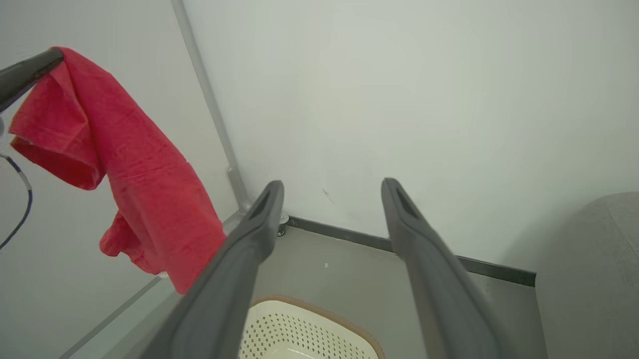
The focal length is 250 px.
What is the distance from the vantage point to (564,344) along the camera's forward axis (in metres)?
0.352

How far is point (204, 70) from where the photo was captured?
0.715m

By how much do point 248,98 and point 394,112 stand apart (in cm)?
40.8

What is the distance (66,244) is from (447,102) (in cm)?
81.6

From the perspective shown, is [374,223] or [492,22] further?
[374,223]

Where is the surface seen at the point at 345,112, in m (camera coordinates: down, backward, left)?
(-0.148, -0.569, -0.062)

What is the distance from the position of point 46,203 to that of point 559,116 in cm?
93.7

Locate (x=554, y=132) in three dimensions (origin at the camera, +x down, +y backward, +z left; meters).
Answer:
(-0.073, -0.393, -0.391)

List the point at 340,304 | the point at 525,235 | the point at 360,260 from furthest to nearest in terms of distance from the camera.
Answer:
the point at 360,260 > the point at 340,304 > the point at 525,235

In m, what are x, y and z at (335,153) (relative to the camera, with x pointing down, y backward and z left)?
(-0.060, -0.634, -0.045)

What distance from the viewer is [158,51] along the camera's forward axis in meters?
0.602

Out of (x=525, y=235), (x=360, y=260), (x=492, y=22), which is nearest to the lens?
(x=492, y=22)

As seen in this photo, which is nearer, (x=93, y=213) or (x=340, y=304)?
(x=93, y=213)

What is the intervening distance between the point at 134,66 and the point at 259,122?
1.043ft

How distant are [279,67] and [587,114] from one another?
1.932 feet

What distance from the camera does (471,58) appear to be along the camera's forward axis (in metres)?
0.407

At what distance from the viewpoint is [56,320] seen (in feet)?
1.596

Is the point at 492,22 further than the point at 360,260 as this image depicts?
No

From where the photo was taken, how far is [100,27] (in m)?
0.498

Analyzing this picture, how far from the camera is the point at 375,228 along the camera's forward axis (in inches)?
27.02

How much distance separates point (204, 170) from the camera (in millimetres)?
742

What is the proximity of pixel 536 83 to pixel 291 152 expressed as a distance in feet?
1.784

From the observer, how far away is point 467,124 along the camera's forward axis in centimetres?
45.5
